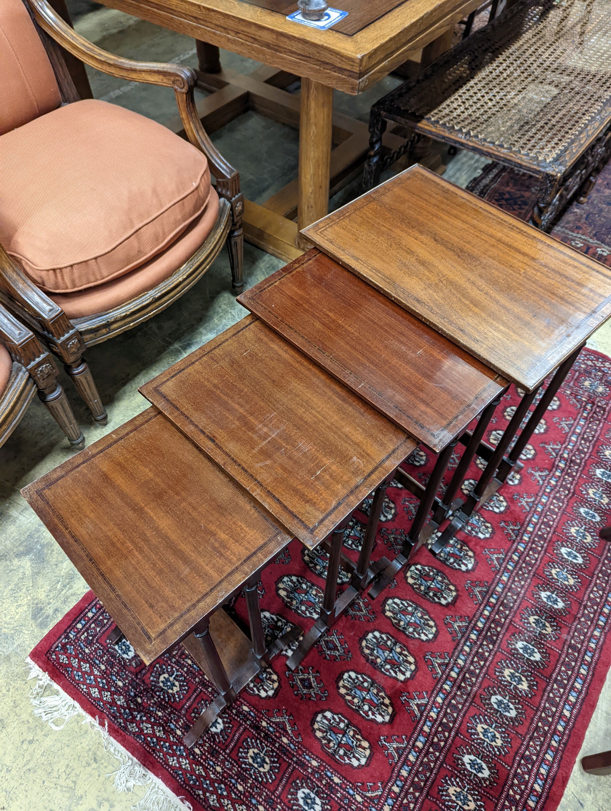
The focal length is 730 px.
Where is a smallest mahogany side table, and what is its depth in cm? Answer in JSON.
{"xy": [165, 549], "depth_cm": 118.9}
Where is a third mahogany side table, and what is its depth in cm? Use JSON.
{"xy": [286, 440], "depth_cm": 127.0}
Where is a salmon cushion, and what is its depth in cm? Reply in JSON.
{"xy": [143, 272], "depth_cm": 174.3}
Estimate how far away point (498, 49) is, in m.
2.203
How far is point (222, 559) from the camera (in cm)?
118.0
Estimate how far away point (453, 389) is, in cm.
130.8
